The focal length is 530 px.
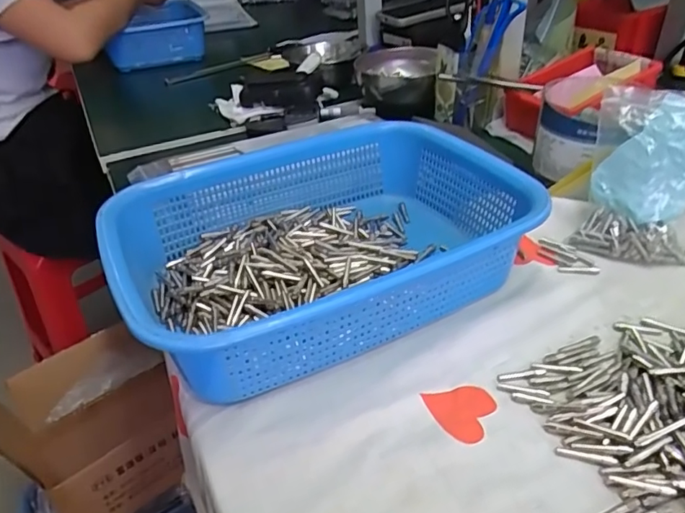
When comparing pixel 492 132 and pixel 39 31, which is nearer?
pixel 492 132

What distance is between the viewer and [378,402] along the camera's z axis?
316 mm

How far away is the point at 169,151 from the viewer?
655 mm

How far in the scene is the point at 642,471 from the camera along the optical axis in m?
0.27

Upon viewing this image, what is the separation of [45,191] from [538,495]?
1.02 m

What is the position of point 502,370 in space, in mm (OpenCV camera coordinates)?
(100, 71, 333)

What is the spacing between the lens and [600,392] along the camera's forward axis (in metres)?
0.31

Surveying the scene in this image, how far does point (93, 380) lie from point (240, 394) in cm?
62.9

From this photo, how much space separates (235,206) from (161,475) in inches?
22.27

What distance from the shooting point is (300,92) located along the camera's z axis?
2.216ft

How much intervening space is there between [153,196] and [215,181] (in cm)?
5.0

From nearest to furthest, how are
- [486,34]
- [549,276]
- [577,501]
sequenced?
1. [577,501]
2. [549,276]
3. [486,34]

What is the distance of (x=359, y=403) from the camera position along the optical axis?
31.5 cm

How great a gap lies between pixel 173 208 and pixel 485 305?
25.2 cm

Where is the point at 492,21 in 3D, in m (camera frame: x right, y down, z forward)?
(0.156, -0.246, 0.558)

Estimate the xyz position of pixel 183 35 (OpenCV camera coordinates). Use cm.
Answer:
(-28.8, -40.0, 96.7)

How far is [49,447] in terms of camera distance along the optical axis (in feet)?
2.35

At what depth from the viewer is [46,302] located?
1.20 metres

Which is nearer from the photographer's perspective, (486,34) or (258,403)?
(258,403)

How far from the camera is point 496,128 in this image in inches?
24.68

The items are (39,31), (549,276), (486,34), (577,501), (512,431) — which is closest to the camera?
(577,501)

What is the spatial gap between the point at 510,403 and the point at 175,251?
282 mm
